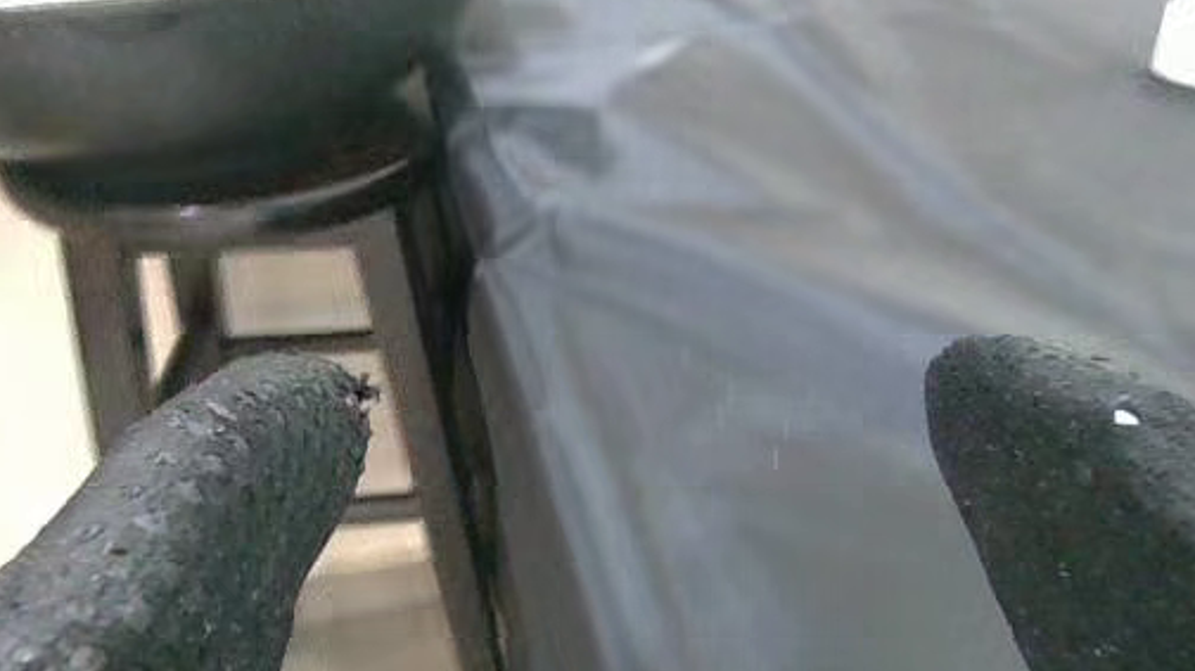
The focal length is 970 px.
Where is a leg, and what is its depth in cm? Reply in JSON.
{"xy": [98, 266], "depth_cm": 51.6}
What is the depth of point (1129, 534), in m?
0.069
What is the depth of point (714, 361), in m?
0.280
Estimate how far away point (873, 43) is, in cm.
52.8
